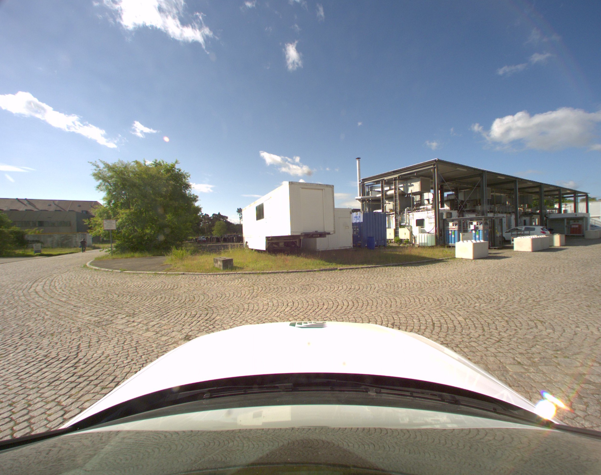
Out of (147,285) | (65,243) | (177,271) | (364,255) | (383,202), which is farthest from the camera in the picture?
(65,243)

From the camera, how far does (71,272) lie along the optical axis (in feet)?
37.6

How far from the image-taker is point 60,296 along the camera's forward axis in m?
6.61

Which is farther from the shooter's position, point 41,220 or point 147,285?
point 41,220

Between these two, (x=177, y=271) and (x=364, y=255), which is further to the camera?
(x=364, y=255)

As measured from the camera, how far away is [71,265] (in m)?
14.3

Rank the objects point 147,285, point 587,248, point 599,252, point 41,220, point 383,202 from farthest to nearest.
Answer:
point 41,220 → point 383,202 → point 587,248 → point 599,252 → point 147,285

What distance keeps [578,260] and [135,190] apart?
2974 centimetres

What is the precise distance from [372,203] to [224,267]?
18933 millimetres

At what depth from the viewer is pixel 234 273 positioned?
9.10 metres

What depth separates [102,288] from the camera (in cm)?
746

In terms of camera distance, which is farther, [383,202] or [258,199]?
[383,202]

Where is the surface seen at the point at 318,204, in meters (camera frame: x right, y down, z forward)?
(0.65, -1.53, 11.09)

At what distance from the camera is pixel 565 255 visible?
36.9 ft

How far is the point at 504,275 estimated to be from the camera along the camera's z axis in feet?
23.6

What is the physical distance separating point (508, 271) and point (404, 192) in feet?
48.9

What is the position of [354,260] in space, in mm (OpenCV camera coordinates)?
(2357, 1129, 10555)

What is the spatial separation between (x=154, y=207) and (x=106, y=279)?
1504cm

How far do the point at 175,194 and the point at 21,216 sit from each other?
238ft

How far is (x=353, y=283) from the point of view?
6.73 meters

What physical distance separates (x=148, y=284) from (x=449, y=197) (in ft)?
108

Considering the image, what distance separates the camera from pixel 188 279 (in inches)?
326

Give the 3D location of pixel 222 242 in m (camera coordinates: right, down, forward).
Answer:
(-14.75, 1.01, 40.15)
